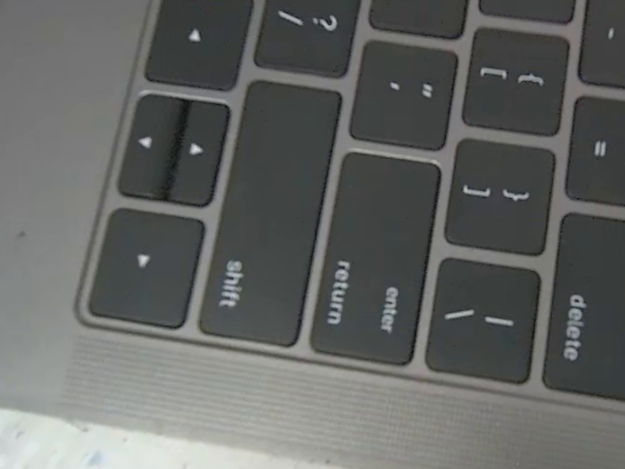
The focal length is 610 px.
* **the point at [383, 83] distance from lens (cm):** 10.0
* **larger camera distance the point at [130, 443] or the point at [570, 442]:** point at [130, 443]
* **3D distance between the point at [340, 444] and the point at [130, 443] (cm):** 3.6
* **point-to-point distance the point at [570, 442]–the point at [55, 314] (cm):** 8.3
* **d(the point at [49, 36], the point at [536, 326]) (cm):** 9.2
